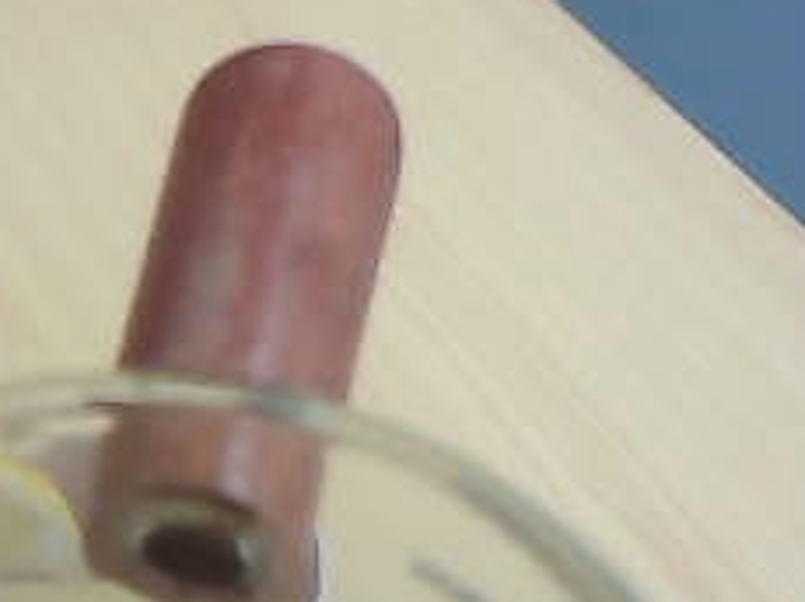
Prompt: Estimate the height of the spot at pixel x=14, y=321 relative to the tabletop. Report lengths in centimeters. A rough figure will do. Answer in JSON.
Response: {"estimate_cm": 0}

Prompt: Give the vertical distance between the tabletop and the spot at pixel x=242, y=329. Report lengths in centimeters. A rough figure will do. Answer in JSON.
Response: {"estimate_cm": 26}

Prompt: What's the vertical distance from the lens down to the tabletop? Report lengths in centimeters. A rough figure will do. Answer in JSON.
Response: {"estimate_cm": 32}

